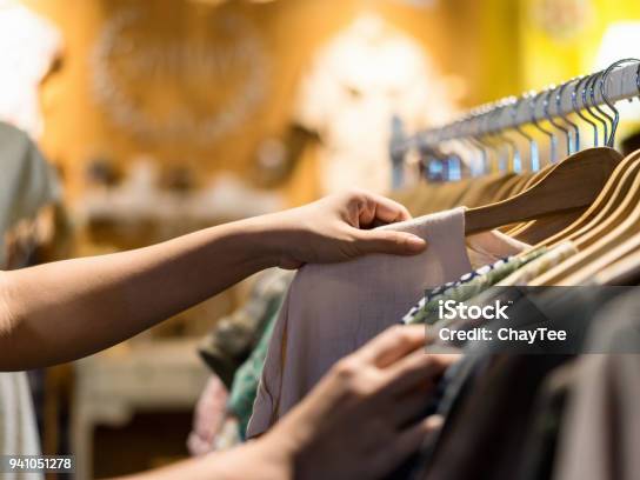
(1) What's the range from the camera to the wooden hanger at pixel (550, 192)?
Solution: 1.42 m
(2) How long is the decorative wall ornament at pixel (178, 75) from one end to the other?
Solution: 0.53 m
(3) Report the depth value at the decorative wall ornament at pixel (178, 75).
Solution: 4.44 m
